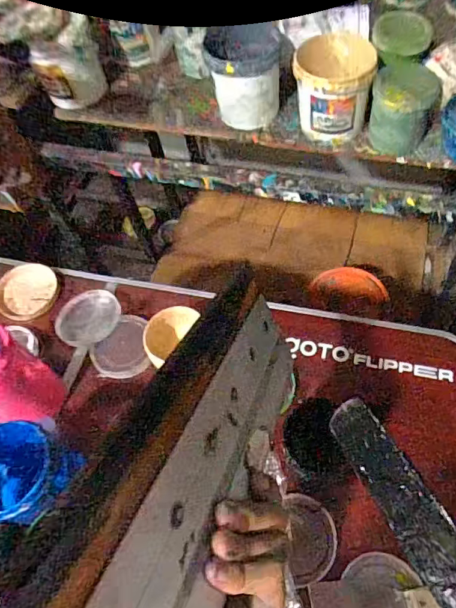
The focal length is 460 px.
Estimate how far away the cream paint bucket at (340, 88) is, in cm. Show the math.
Edges: (335, 31), (335, 145)
Physical size ≈ 18.4 cm
Size in pixels = 145 − 31 = 114 px
Depth = focal length × physical size ÷ size in pixels = 460 × 18.4 ÷ 114 = 74.2 cm
